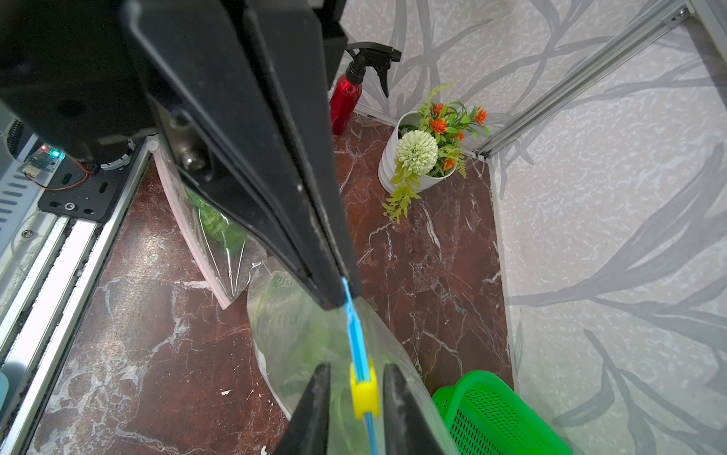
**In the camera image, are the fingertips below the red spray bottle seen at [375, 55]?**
Yes.

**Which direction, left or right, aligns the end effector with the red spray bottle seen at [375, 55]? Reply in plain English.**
In the photo, the red spray bottle seen at [375, 55] is found to the right of the gripper.

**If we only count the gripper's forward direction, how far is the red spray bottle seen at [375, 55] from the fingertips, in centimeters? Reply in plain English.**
Counting only the direction the gripper points, the red spray bottle seen at [375, 55] is ahead of the jaw tips by 40.0 centimeters.

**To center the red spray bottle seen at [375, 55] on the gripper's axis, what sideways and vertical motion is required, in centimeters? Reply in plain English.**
Aligning the claw with the red spray bottle seen at [375, 55] in the end effector's frame takes 2.6 centimeters right and 13.5 centimeters up.

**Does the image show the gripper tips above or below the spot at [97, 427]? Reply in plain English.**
The gripper tips appear above the spot at [97, 427] in the image.

